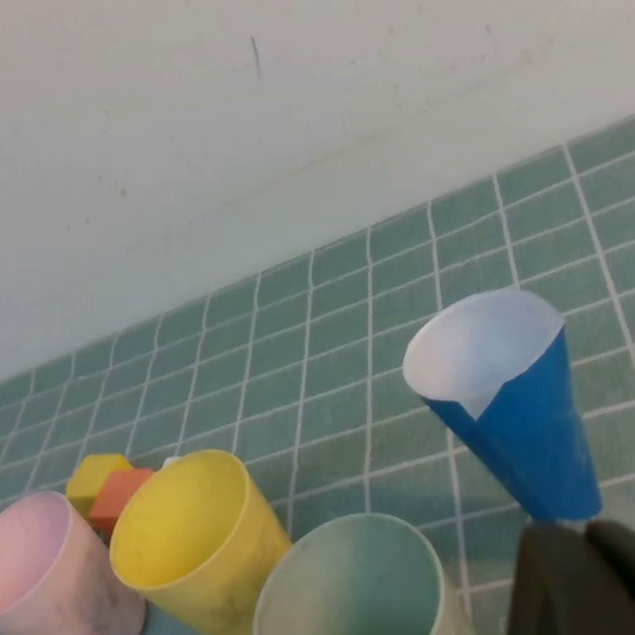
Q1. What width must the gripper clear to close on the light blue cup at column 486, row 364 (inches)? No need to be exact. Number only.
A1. 2

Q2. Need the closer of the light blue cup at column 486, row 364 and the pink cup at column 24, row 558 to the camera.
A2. light blue cup

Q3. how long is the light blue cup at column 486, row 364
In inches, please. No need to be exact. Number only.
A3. 3

